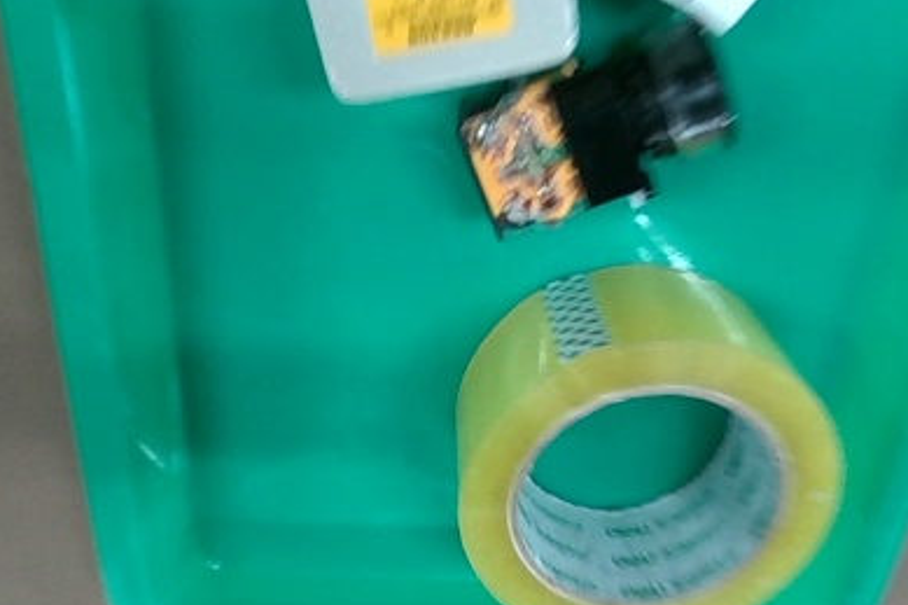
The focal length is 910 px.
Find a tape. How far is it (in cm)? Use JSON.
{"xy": [666, 568], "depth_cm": 29.4}
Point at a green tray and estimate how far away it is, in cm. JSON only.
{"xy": [276, 265], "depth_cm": 27.2}
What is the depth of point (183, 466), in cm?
30.9
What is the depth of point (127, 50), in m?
0.233
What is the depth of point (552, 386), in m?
0.243
